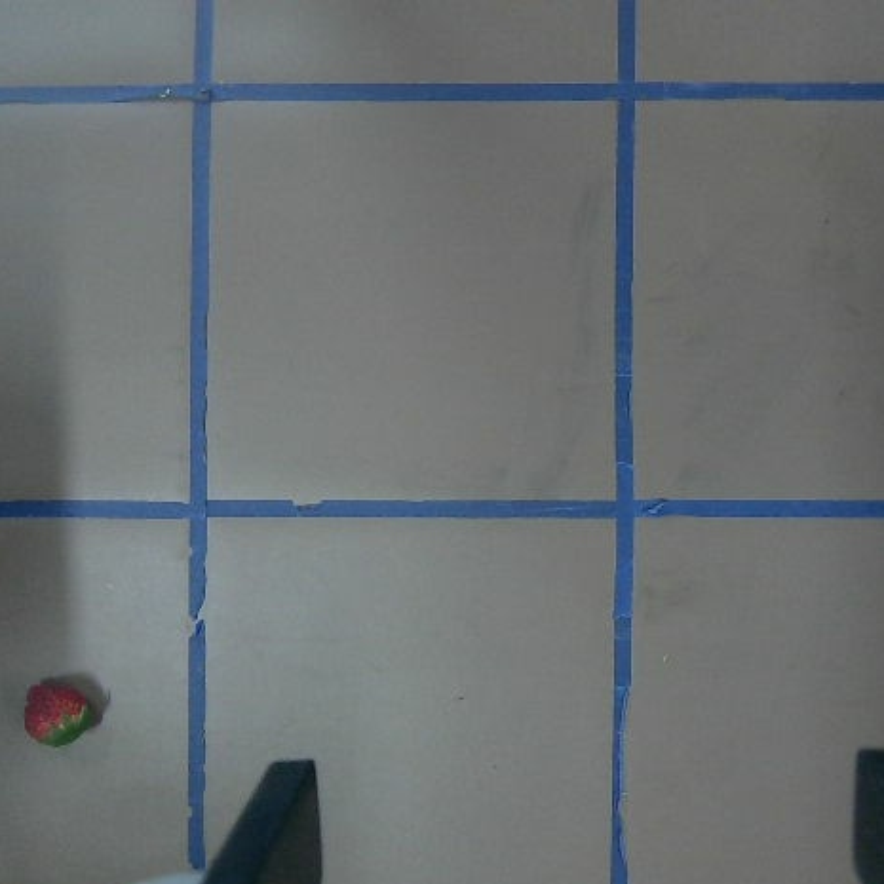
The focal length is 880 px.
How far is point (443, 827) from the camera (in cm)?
50.5
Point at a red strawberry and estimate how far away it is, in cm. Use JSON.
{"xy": [57, 708], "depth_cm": 48.7}
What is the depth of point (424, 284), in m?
0.502
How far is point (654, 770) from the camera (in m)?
0.504
